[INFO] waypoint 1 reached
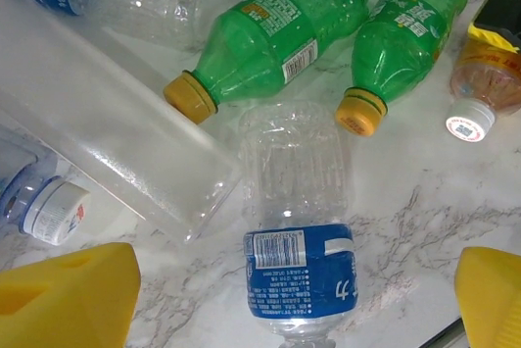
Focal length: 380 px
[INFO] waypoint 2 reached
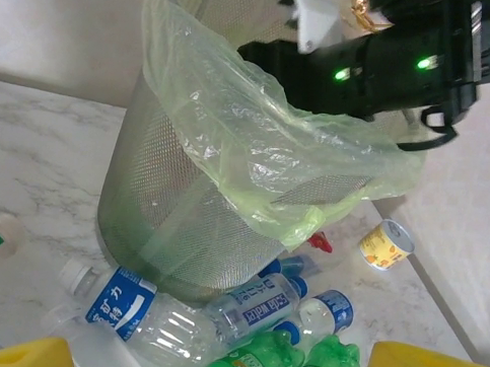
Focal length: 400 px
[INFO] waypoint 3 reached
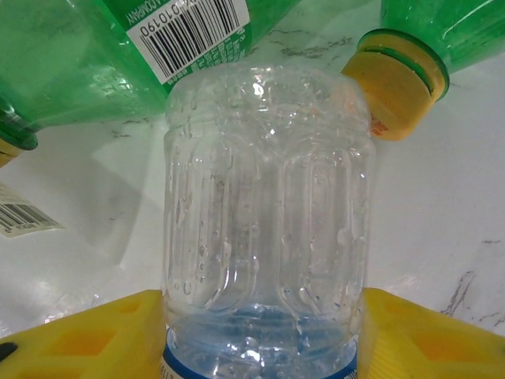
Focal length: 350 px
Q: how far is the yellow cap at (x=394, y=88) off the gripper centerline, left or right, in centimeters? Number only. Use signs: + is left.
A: -4.0
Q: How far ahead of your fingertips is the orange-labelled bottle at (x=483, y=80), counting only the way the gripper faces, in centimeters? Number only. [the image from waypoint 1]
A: 20.2
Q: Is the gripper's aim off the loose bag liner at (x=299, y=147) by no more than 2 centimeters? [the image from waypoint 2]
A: No
